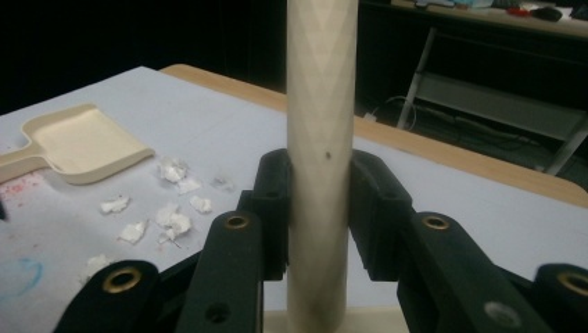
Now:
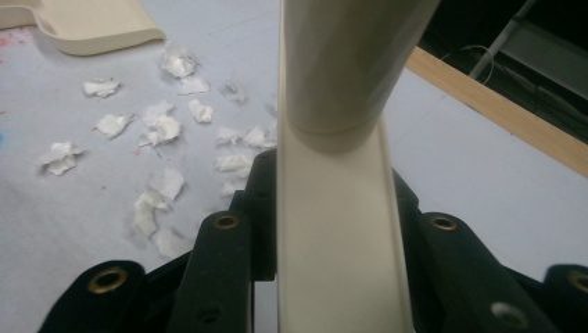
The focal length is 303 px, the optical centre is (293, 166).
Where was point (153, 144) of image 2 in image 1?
[171, 239]
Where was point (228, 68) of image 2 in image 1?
[212, 165]
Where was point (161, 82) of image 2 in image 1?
[162, 189]
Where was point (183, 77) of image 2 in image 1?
[179, 180]
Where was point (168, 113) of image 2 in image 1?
[176, 211]
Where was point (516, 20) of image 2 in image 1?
[418, 72]
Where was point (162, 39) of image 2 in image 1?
[153, 155]
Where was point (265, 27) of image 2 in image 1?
[231, 126]
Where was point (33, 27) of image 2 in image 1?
[43, 169]
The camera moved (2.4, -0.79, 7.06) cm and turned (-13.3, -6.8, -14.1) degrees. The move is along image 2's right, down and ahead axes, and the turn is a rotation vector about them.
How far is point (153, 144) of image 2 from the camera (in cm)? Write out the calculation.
In image 1: (171, 239)
Lens distortion: small
With the camera's turn undone = (171, 239) rotated by (13.3, 6.8, 14.1) degrees = (208, 141)
Disparity in x = 208 − 153 = 55 px
Pixels from centre = 208 − 293 = -85 px
Depth = (focal length × move right − pixels from centre × move ahead) ÷ disparity = (303 × 2.4 − (-85) × 7.06) ÷ 55 = (727.2 − (-600.1)) ÷ 55 = 1327.3 ÷ 55 = 24.1 cm
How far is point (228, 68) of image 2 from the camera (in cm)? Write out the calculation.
In image 1: (212, 165)
Lens distortion: small
With the camera's turn undone = (212, 165) rotated by (13.3, 6.8, 14.1) degrees = (259, 79)
Disparity in x = 259 − 228 = 31 px
Pixels from centre = 259 − 293 = -34 px
Depth = (focal length × move right − pixels from centre × move ahead) ÷ disparity = (303 × 2.4 − (-34) × 7.06) ÷ 31 = (727.2 − (-240.04)) ÷ 31 = 967.24 ÷ 31 = 31.2 cm
